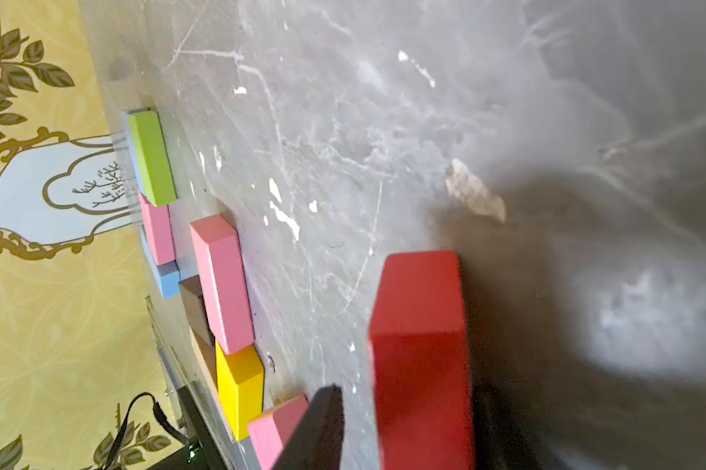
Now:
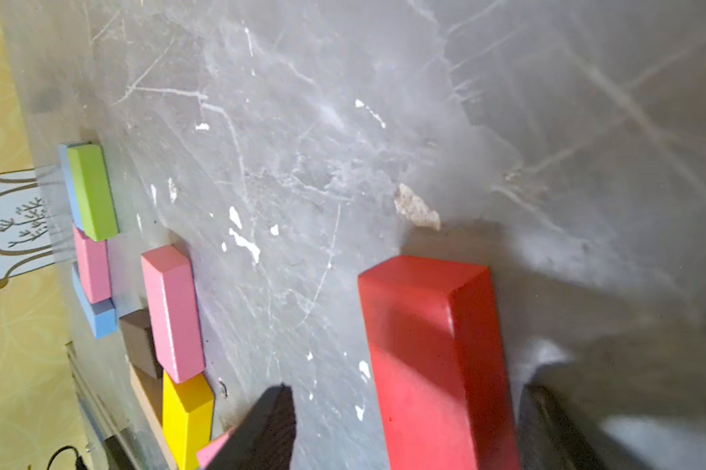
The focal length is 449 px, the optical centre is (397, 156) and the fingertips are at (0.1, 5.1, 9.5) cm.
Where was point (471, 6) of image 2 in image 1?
out of view
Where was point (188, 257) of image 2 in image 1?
[234, 228]
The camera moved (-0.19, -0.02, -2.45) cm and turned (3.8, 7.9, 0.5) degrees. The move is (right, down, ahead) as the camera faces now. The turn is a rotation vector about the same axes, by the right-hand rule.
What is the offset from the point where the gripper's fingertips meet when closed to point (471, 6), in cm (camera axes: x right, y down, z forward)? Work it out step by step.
Same point in image 1: out of view, so can't triangulate
Estimated depth ≈ 9.0 cm
Right of the camera ≈ 1.5 cm
Down from the camera ≈ -2.8 cm
Offset = (right, down, depth) − fingertips = (1.5, -2.8, 9.0) − (0.1, 5.1, 9.5) = (1.4, -7.9, -0.5) cm
Would closing now pinch that exact spot? no
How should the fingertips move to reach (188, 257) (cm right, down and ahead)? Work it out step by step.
Same point in image 1: (234, 228)
Lens distortion: small
With the camera's turn undone = (234, 228) rotated by (-3.8, -7.9, -0.5) degrees = (158, 266)
Disparity in x = 158 − 188 = -30 px
Pixels from centre = 158 − 397 = -239 px
Depth = (focal length × move right − pixels from centre × move ahead) ÷ disparity = (449 × (-0.19) − (-239) × (-2.45)) ÷ (-30) = (-85.31 − 585.55) ÷ (-30) = -670.86 ÷ (-30) = 22.4 cm
Right of the camera ≈ -10.5 cm
Down from the camera ≈ 4.7 cm
Offset = (right, down, depth) − fingertips = (-10.5, 4.7, 22.4) − (0.1, 5.1, 9.5) = (-10.6, -0.4, 12.9) cm
Would closing now pinch that exact spot? no
